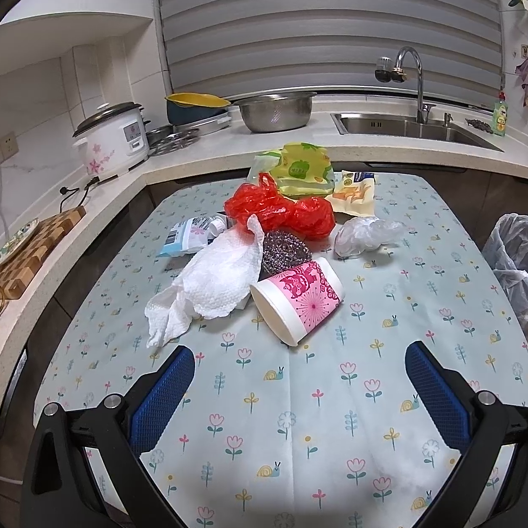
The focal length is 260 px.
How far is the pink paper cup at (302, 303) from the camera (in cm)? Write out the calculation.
Physical size ≈ 6.6 cm
Edges: (288, 270), (313, 328)
Size in the image = √((313 - 288)² + (328 - 270)²) = 63 px
Depth = focal length × physical size / size in the image = 260 × 6.6 / 63 = 27.2 cm
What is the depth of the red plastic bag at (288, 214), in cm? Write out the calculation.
Physical size ≈ 14.0 cm
Edges: (236, 190), (329, 233)
Size in the image = √((329 - 236)² + (233 - 190)²) = 102 px
Depth = focal length × physical size / size in the image = 260 × 14.0 / 102 = 35.7 cm
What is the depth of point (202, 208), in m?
0.537
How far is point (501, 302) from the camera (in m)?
0.264
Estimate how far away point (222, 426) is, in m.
0.204
